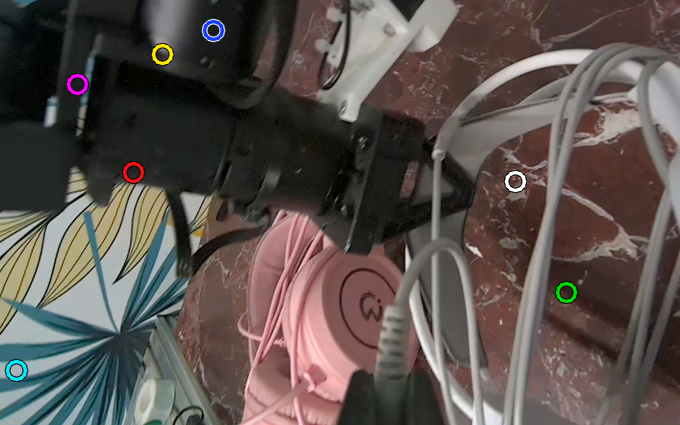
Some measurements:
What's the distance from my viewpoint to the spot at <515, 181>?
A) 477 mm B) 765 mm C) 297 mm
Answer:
C
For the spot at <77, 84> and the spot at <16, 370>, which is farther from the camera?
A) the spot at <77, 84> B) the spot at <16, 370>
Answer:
B
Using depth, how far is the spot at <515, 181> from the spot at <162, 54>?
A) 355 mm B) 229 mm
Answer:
B
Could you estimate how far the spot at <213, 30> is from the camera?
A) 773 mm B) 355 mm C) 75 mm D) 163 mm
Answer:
D
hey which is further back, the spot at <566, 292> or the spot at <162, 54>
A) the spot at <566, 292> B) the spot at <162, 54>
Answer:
A
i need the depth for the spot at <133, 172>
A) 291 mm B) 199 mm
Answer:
B
